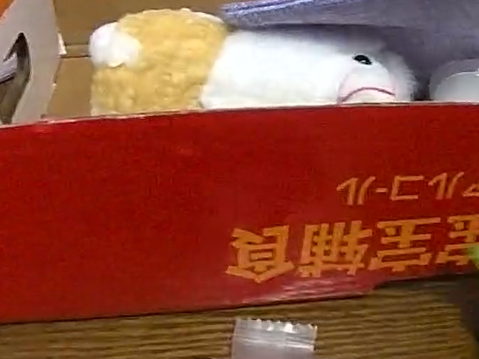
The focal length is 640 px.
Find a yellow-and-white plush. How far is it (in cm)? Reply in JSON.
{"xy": [153, 59], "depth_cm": 20.9}
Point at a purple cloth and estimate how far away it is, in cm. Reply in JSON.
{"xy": [437, 17], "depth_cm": 21.8}
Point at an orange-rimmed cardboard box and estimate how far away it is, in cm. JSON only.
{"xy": [59, 213], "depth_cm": 16.4}
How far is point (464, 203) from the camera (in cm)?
18.3
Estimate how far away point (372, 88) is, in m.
0.206
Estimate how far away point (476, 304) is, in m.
0.201
